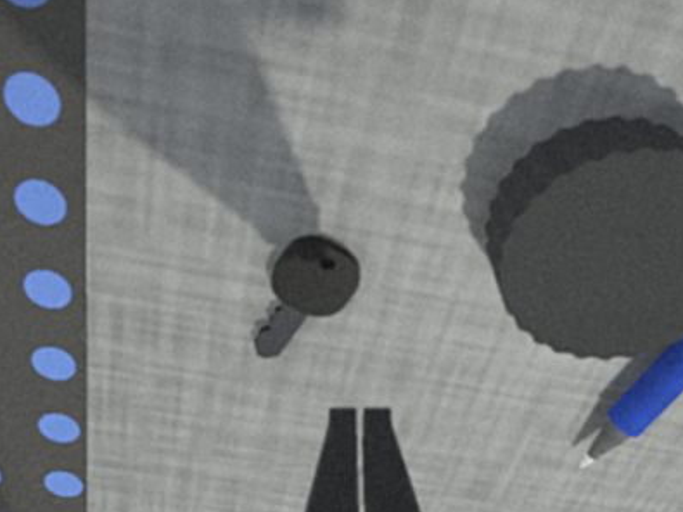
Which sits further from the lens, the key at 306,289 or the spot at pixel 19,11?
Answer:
the key at 306,289
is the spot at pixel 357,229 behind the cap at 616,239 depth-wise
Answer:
yes
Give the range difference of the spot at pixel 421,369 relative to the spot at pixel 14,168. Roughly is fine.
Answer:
1 inch
